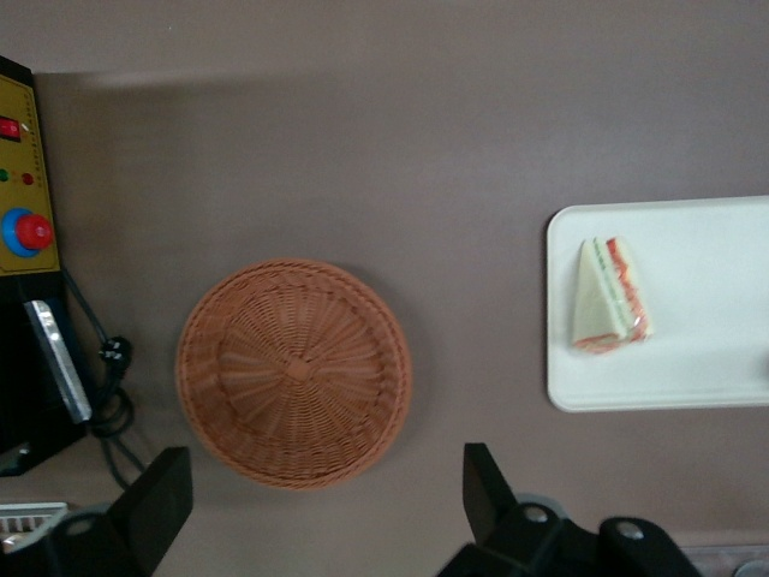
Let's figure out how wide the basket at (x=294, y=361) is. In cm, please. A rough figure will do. 29 cm
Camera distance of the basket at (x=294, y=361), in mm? 616 mm
